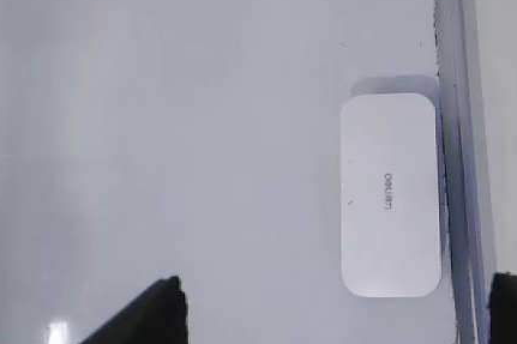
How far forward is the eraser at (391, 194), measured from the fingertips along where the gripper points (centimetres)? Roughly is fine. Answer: 24 cm
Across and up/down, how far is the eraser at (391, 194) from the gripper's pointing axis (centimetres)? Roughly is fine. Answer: 4 cm right, 9 cm down
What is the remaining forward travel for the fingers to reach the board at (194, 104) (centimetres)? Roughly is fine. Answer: 32 cm
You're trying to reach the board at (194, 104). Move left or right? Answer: left
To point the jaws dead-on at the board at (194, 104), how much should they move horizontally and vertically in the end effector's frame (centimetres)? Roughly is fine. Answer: 10 cm left, 5 cm down
